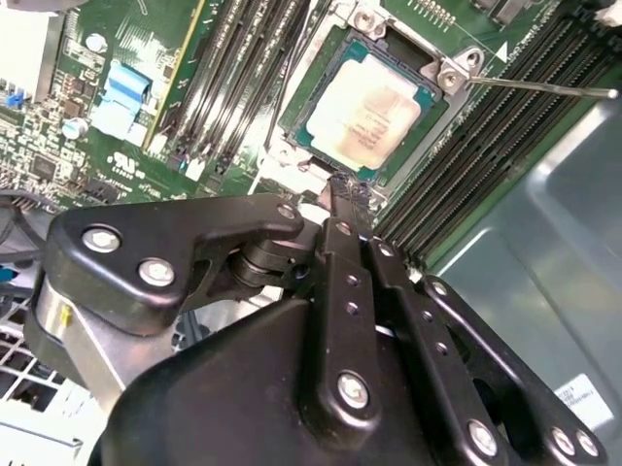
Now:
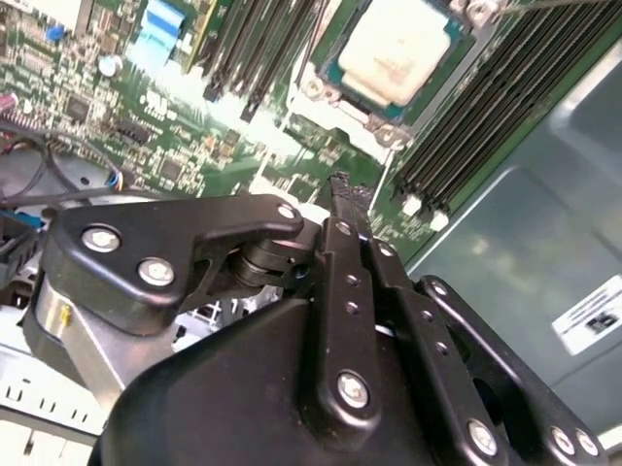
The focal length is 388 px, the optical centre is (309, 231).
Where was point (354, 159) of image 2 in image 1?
hidden
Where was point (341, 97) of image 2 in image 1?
[311, 160]
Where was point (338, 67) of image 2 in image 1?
[307, 131]
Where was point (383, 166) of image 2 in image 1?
hidden
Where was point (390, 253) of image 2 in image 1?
on the gripper
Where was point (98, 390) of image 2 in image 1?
on the gripper
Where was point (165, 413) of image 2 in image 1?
on the gripper
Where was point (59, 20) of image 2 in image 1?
[18, 85]
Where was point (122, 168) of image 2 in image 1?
hidden
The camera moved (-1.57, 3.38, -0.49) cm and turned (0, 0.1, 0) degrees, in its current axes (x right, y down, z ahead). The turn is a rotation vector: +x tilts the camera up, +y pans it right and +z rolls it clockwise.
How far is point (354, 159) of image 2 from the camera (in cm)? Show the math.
Same point in image 1: hidden, so can't triangulate
Depth by eye ≈ 22.4 cm
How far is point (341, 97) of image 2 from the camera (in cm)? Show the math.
Same point in image 1: (311, 160)
Lens distortion: small
With the camera's turn undone = (311, 160) rotated by (0, -0.1, 0) degrees = (310, 160)
Parallax in y = 160 − 97 = 63 px
Pixels from centre = 160 − 231 = -71 px
Depth = (focal length × move down − pixels from centre × move ahead) ÷ parallax = (388 × 3.38 − (-71) × (-0.49)) ÷ 63 = (1311.44 − 34.79) ÷ 63 = 1276.65 ÷ 63 = 20.3 cm
